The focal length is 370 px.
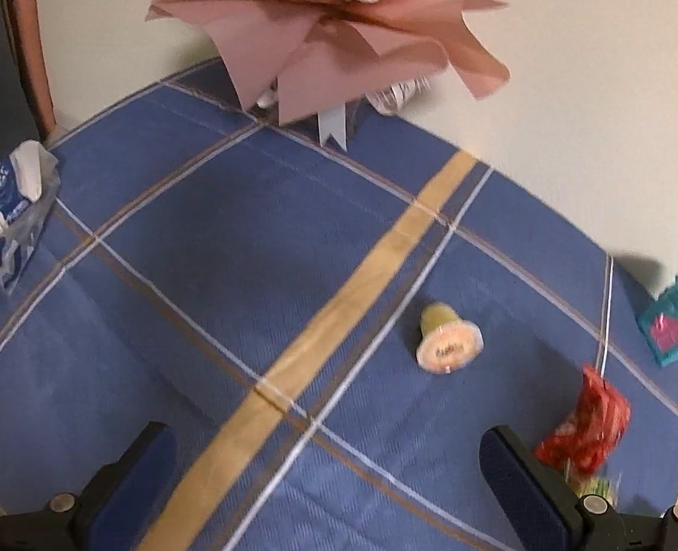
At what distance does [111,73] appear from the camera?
0.658 m

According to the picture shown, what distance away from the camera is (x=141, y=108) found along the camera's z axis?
1.237 feet

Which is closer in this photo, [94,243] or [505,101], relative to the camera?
[94,243]

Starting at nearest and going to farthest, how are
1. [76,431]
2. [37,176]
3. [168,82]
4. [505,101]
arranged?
1. [76,431]
2. [37,176]
3. [505,101]
4. [168,82]

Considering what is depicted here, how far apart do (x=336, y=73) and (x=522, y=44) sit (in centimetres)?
22.7

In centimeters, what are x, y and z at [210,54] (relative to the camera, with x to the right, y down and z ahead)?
(-20.4, -37.2, 49.7)

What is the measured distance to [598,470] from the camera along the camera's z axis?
0.217m

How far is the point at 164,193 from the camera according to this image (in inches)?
11.77

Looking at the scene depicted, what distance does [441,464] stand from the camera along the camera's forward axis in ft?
0.686

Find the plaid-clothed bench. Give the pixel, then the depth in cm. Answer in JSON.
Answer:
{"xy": [212, 280], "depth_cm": 25.6}

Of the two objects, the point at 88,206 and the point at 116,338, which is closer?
the point at 116,338

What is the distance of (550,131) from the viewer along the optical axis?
35.0 centimetres

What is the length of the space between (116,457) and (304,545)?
4.95 inches

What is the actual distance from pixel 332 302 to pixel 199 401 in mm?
116

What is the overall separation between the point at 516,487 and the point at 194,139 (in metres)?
0.394

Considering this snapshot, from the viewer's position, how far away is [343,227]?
308mm

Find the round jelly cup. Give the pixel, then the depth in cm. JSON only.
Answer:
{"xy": [448, 341], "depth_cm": 23.3}

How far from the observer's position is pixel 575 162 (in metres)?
0.352

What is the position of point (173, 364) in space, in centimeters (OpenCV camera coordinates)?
(-10.8, 5.6, 21.5)
